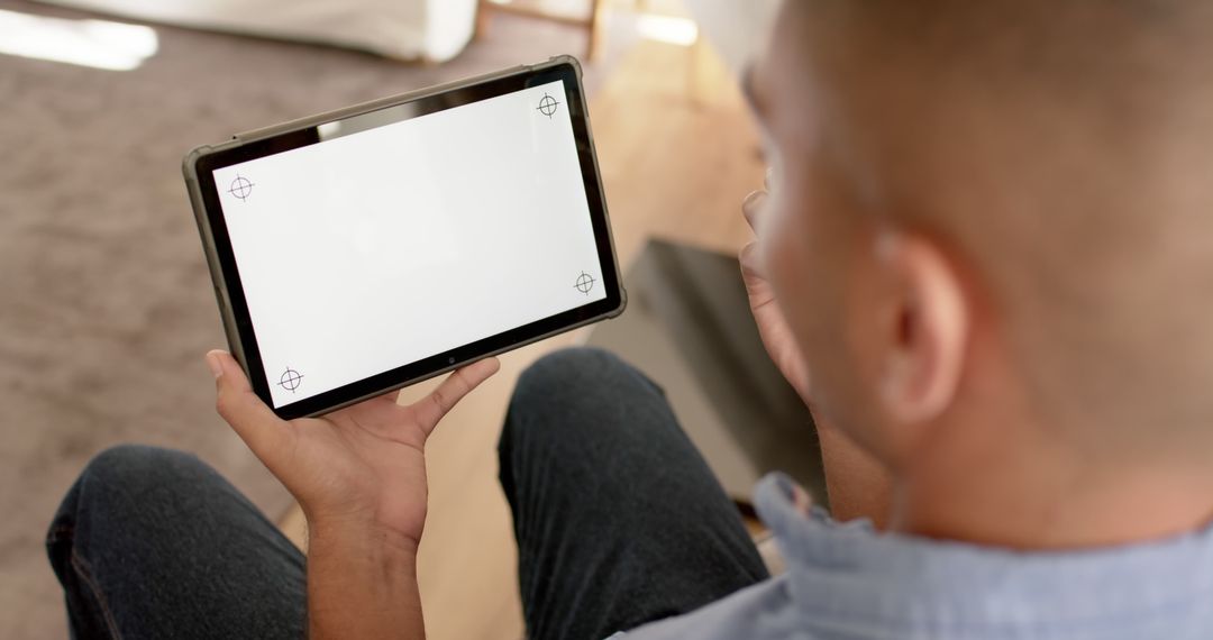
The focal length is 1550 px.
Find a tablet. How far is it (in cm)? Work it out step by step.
Position in the image: (406, 235)
Endpoints: (216, 293), (598, 177)
Size in pixels = √((598 - 216)² + (293 - 177)²) = 399 px
Actual size ≈ 24.0 cm
Distance from the camera = focal length × actual size / size in pixels = 1550 × 24.0 / 399 = 93.2 cm
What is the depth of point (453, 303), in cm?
95.6
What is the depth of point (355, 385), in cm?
93.1
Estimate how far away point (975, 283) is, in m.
0.609
